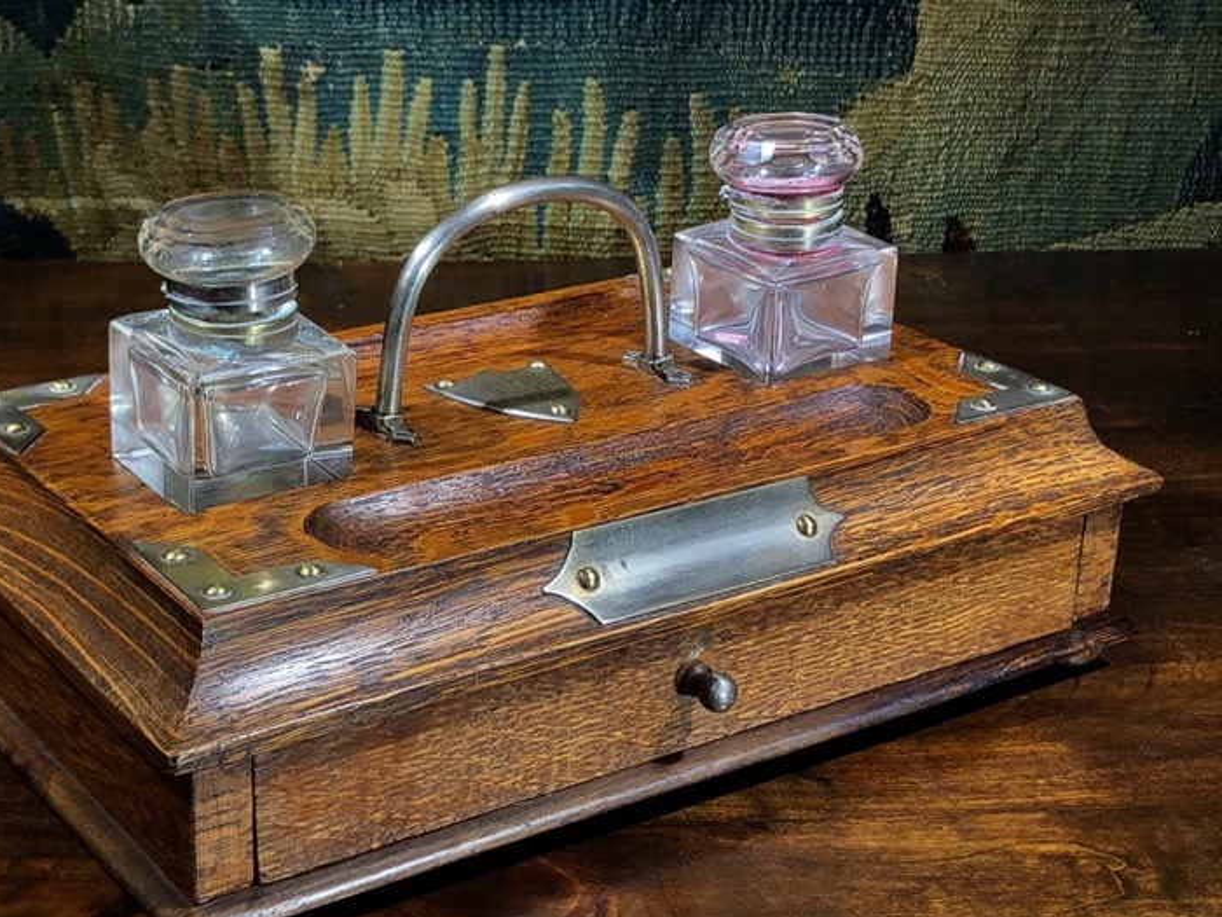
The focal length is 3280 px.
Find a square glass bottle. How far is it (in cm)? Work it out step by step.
Position in the image: (229, 360)
Opposite edges: (222, 196), (236, 500)
Span in pixels = sqrt((236 - 222)^2 + (500 - 196)^2) = 304 px
True span: about 7.5 cm
Distance = focal length * true span / span in pixels = 3280 * 7.5 / 304 = 80.9 cm
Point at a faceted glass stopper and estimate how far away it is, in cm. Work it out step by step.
Position in the image: (227, 238)
Opposite edges: (138, 243), (315, 233)
Span in pixels = sqrt((315 - 138)^2 + (243 - 233)^2) = 177 px
True span: about 4.3 cm
Distance = focal length * true span / span in pixels = 3280 * 4.3 / 177 = 79.7 cm
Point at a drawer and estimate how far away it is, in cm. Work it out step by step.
Position in the image: (645, 694)
Opposite edges: (260, 820), (1077, 561)
Span in pixels = sqrt((1077 - 260)^2 + (820 - 561)^2) = 857 px
True span: about 21.4 cm
Distance = focal length * true span / span in pixels = 3280 * 21.4 / 857 = 81.9 cm
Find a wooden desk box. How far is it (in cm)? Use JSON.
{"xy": [461, 613], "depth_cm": 78.9}
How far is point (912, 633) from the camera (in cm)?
86.9
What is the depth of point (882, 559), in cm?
84.3
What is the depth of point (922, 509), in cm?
85.9
